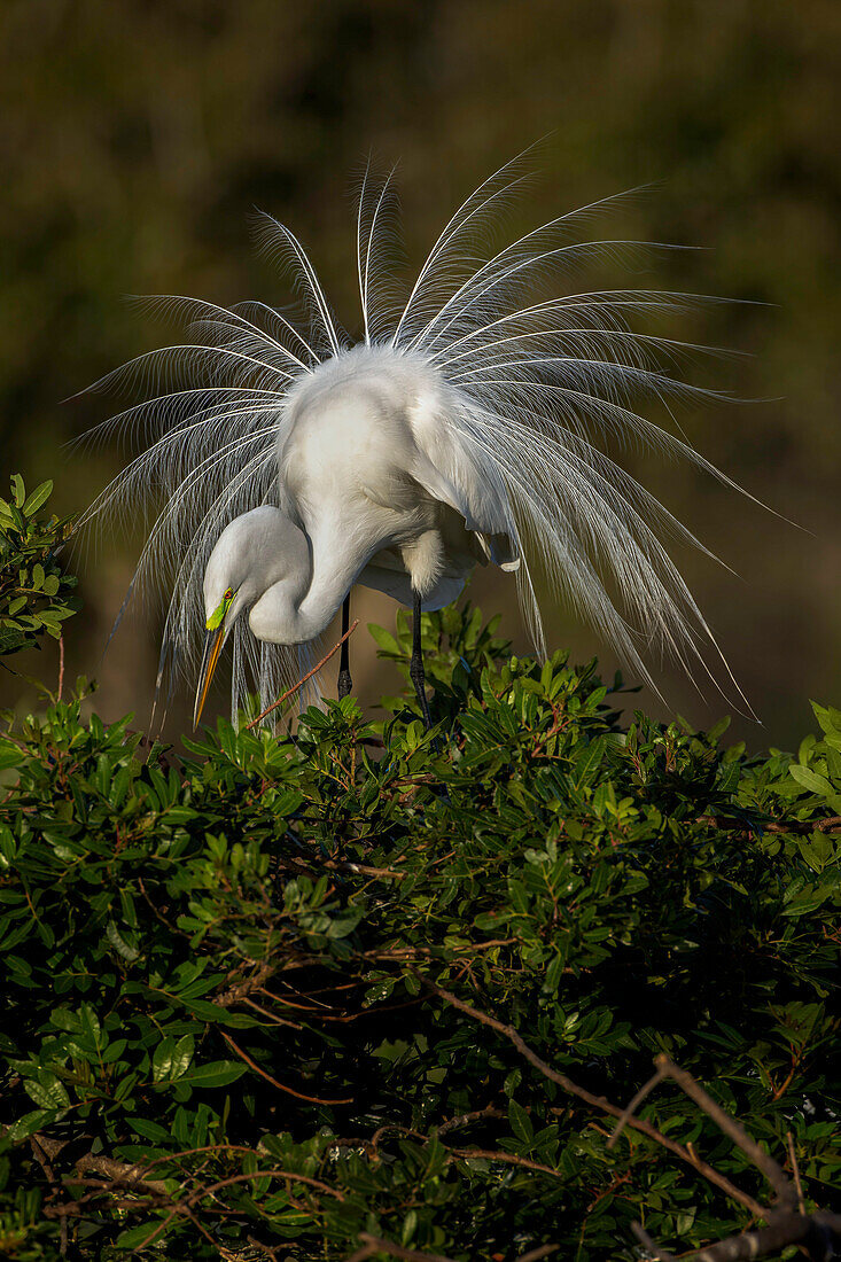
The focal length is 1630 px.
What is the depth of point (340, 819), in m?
1.987
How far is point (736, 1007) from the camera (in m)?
1.909
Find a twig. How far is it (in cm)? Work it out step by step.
Position in the image: (599, 1098)
Opposite edges: (410, 970), (765, 1214)
Size in pixels = √((765 - 410)² + (1214 - 970)²) = 431 px
Actual size ≈ 44.0 cm
Distance = focal length × actual size / size in pixels = 1630 × 44.0 / 431 = 166.4 cm
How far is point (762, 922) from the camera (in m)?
1.894
